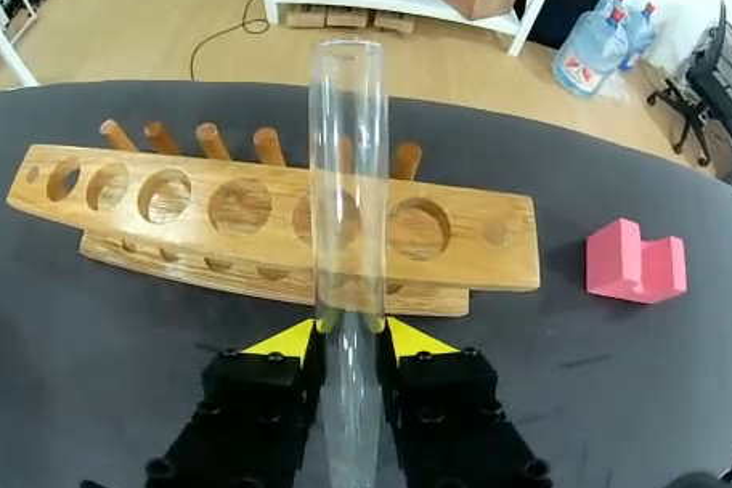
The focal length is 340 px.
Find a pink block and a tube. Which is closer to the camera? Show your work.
Pink block: at (628, 267), depth ≈ 15.8 cm
Tube: at (345, 90), depth ≈ 8.9 cm
Depths: 8.9 < 15.8
Answer: tube
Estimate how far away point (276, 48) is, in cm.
133.2
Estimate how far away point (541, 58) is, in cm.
141.7
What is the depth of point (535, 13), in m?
1.173
